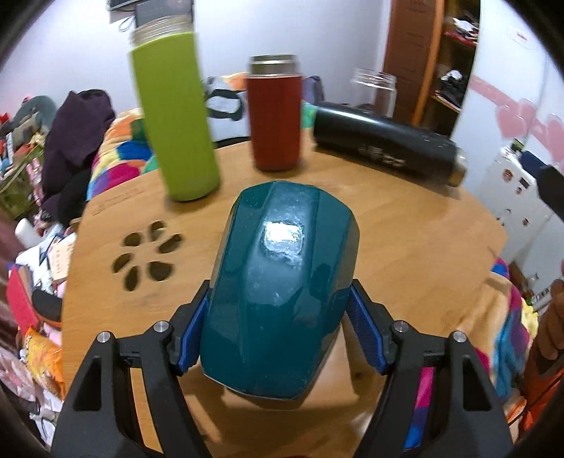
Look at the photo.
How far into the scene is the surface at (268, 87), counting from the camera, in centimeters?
It's roughly 17.1 centimeters from the lens.
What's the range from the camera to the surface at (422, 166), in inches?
8.6 inches or so.
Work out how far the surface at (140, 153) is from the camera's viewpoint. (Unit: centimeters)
Somewhere near 50.8 centimeters.
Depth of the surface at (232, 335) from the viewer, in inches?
Estimated at 2.9 inches.
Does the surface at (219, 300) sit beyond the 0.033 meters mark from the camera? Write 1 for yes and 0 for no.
1
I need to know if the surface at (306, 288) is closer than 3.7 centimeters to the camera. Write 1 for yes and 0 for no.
0
